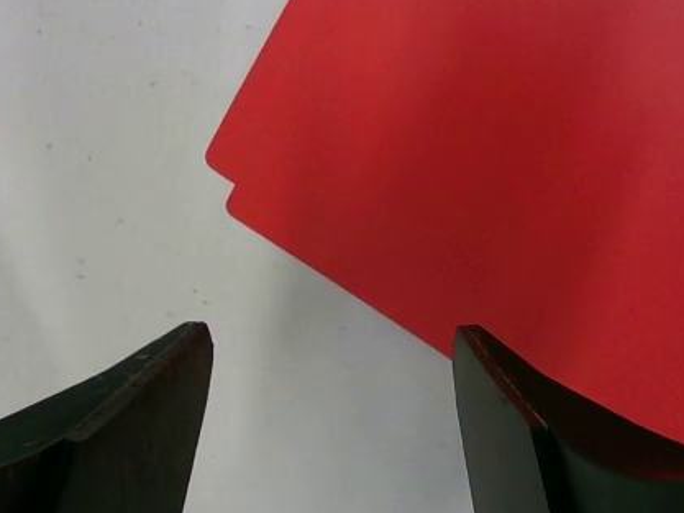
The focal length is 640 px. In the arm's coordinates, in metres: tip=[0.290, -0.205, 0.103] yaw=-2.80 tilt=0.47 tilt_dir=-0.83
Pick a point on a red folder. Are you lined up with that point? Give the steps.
Red folder: pixel (553, 107)
Going straight down, the gripper lands at: (393, 191)
Gap right in the image: about 0.053 m
Gap up in the image: about 0.033 m
Image right, in the arm's axes = (cos(yaw), sin(yaw)) = (cos(-2.80), sin(-2.80)) = (-0.942, -0.335)
Image up, in the arm's axes = (-sin(yaw), cos(yaw)) = (0.335, -0.942)
Move = gap right * image right + gap up * image up = 0.053 * (-0.942, -0.335) + 0.033 * (0.335, -0.942) = (-0.039, -0.049) m
New position = tip + move = (0.290, -0.205) + (-0.039, -0.049) = (0.251, -0.254) m
Distance to move = sqrt((-0.039)^2 + (-0.049)^2) = 0.063 m
Lined up (within 0.02 m)? 0.063 >= 0.02, so no
